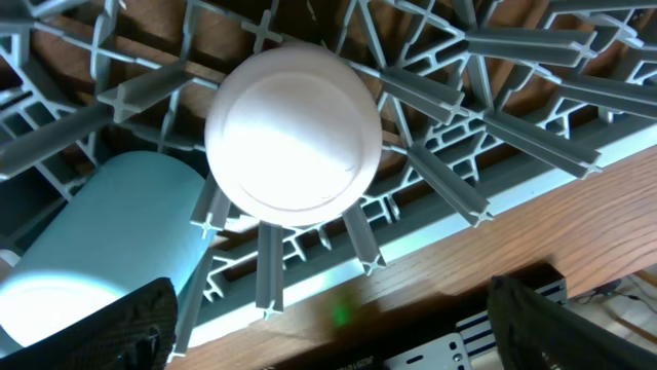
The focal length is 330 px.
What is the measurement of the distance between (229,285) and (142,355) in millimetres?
171

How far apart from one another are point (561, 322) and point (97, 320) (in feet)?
0.324

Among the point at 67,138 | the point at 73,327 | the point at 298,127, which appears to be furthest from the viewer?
the point at 67,138

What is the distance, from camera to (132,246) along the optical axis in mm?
137

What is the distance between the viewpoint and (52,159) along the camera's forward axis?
0.194 metres

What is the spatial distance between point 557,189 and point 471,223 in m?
0.170

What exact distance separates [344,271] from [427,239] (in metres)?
0.062

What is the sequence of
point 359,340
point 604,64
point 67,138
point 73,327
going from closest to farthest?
point 73,327 → point 67,138 → point 604,64 → point 359,340

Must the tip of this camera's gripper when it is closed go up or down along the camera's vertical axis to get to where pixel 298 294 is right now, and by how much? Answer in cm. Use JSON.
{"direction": "down", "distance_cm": 4.4}

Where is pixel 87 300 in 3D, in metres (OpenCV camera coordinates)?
(-0.088, 0.043, 0.122)

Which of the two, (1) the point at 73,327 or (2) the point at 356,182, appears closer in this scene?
(1) the point at 73,327

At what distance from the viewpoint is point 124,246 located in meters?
0.135

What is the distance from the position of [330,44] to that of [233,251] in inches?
5.99

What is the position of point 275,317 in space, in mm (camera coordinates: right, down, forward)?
(-43, 115, 284)

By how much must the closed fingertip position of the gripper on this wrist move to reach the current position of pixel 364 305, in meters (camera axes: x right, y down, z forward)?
(0.035, 0.073, 0.197)

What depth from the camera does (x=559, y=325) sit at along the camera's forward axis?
0.227ft

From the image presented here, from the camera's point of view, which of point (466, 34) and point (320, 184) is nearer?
point (320, 184)

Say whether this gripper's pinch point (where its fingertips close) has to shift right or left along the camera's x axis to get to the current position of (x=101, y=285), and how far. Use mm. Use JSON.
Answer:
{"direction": "left", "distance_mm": 82}

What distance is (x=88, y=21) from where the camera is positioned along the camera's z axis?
6.80 inches

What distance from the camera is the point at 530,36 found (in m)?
0.144

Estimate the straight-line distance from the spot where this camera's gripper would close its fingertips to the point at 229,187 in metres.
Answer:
0.050

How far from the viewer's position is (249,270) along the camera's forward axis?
25.2cm

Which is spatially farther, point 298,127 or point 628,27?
point 628,27

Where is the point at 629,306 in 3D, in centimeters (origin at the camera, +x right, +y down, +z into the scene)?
(149.6, 60.7, 162.5)

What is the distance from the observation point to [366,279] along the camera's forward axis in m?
0.279

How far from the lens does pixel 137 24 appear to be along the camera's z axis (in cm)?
17.8

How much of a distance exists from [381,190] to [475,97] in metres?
0.085
